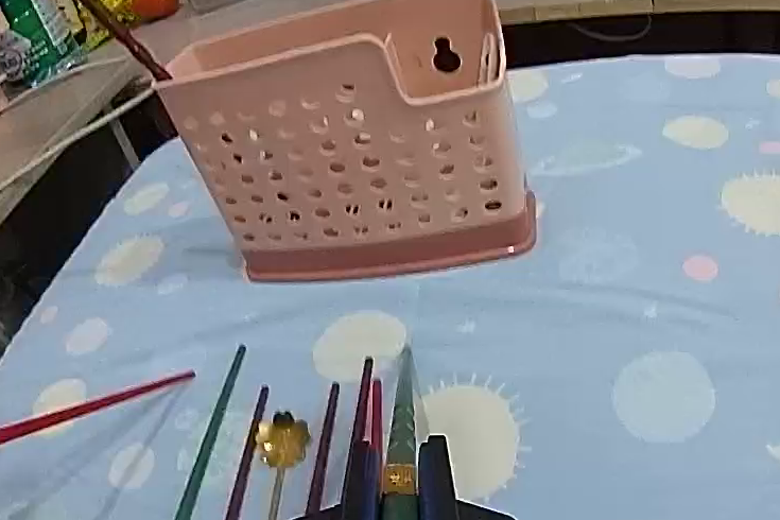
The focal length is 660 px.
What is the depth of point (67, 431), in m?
0.362
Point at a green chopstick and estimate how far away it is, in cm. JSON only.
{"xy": [192, 489], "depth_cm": 30.7}
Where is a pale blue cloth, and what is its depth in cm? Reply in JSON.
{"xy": [658, 375], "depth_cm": 28.5}
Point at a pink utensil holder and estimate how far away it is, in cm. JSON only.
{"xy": [351, 140], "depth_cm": 33.0}
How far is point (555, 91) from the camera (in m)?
0.500
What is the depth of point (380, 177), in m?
0.345
